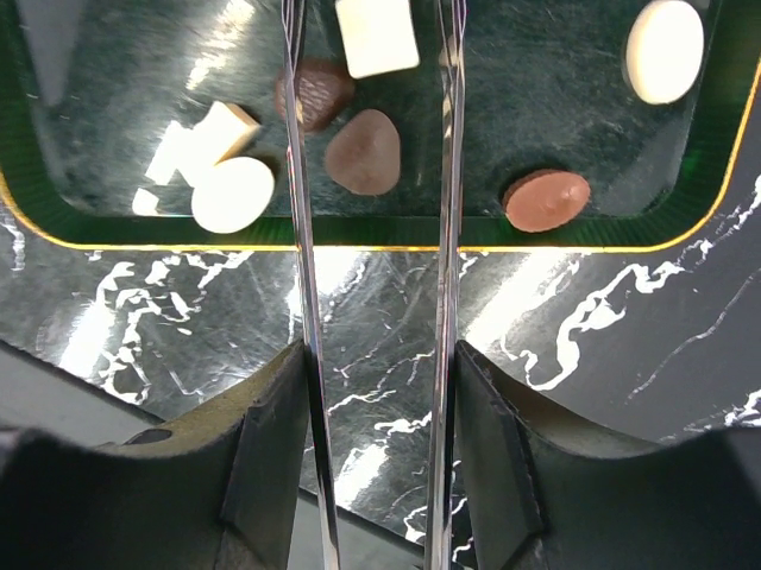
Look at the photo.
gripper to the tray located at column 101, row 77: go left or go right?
left

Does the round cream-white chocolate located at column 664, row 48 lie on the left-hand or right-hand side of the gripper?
right

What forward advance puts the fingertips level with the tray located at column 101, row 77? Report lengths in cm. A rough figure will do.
roughly 12 cm

